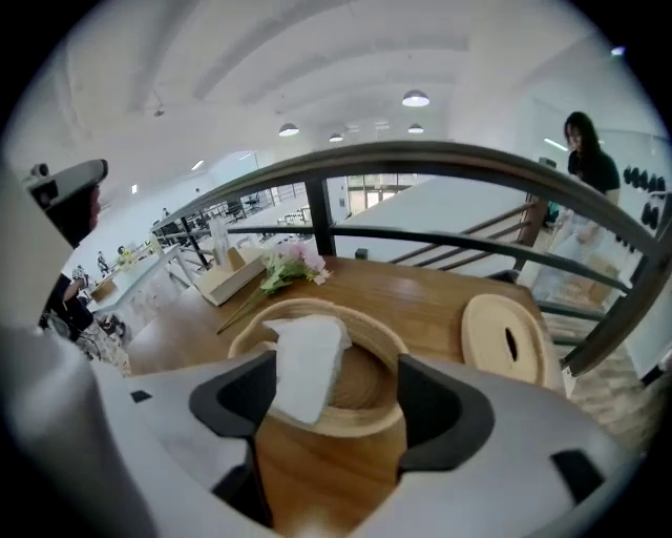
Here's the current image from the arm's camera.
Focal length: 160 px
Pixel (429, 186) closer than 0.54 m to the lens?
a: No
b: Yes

a

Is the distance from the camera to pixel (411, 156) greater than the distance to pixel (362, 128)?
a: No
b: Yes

a

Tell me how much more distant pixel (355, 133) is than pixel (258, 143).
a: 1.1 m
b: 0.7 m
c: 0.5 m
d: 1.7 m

b

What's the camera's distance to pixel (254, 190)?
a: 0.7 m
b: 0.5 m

b

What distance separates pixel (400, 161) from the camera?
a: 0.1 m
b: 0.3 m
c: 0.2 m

b

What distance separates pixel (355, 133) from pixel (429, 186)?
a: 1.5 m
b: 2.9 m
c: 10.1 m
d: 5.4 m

d

